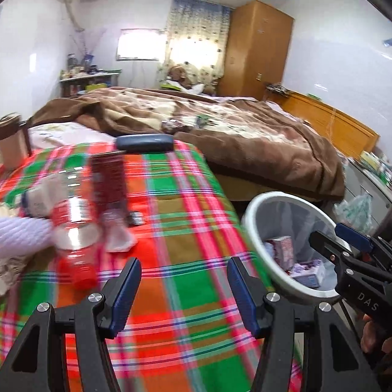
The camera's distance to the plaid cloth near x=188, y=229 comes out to 25 centimetres.
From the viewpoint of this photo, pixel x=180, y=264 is 21 centimetres away.
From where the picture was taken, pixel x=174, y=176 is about 35 centimetres away.
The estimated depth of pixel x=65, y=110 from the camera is 69 centimetres.
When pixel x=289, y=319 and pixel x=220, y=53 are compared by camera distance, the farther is pixel x=220, y=53.
